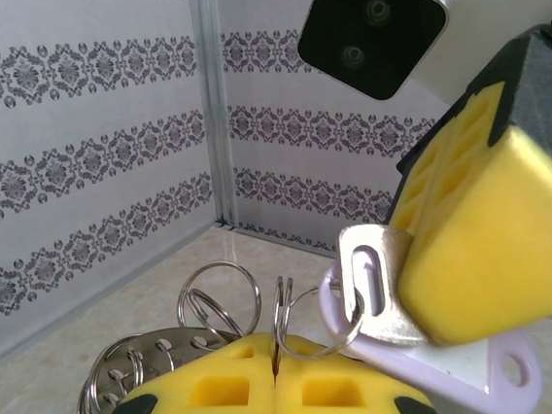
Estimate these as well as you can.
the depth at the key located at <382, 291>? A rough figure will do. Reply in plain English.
From the viewpoint of this photo, the key located at <382, 291> is 8 centimetres away.
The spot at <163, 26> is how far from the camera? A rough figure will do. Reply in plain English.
The spot at <163, 26> appears at a camera distance of 67 centimetres.
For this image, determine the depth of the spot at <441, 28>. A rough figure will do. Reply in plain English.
The image puts the spot at <441, 28> at a depth of 12 centimetres.
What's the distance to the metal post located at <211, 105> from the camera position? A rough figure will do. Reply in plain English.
The distance from the camera to the metal post located at <211, 105> is 79 centimetres.
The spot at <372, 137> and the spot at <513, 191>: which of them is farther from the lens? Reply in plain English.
Out of the spot at <372, 137> and the spot at <513, 191>, the one further from the camera is the spot at <372, 137>.
